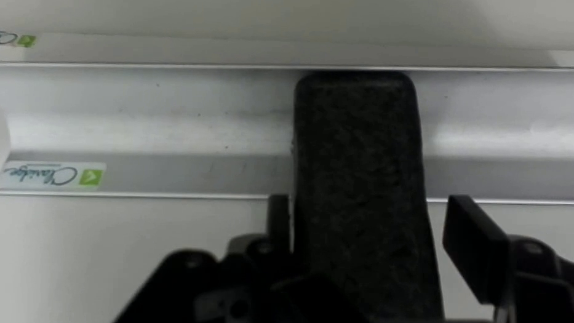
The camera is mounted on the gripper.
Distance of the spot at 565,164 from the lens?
About 0.222 metres
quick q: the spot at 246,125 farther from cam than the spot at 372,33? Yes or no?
No
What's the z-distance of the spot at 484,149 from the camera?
About 0.222 metres
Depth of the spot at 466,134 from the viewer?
About 0.218 metres
